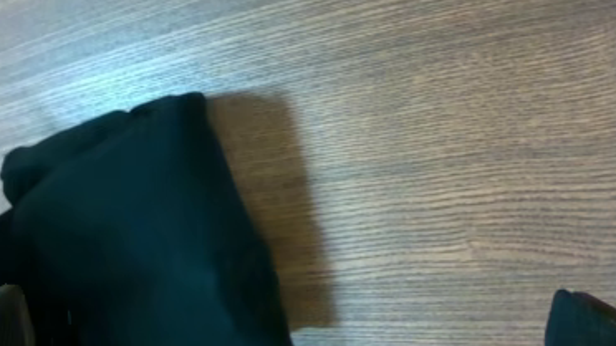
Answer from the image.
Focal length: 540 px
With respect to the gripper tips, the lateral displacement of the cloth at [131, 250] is 87 mm to the left.
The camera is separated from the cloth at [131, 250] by 272 mm.
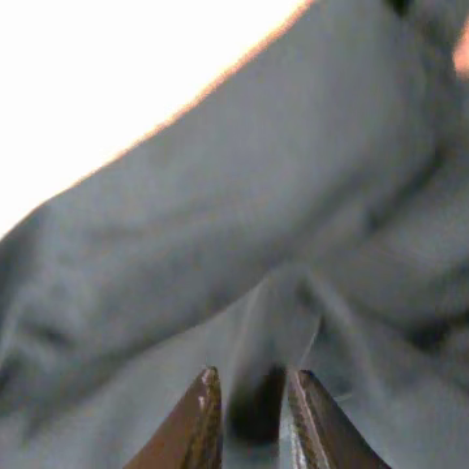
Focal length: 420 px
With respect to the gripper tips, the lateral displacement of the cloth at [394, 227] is 51 mm to the right.
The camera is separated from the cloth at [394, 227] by 169 mm.
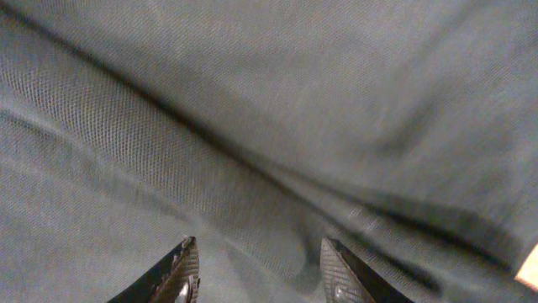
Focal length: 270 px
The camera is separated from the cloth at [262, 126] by 109 mm.
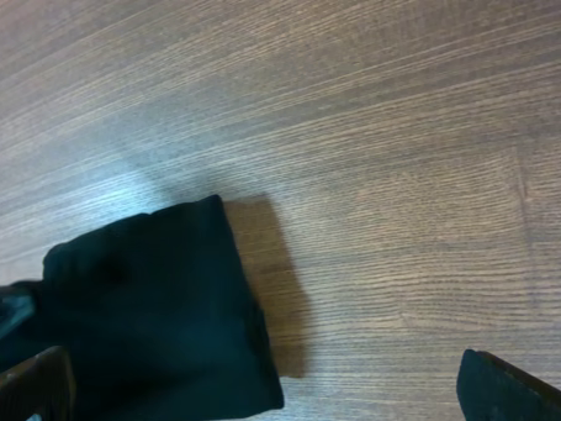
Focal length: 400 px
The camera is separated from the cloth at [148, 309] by 258 mm.
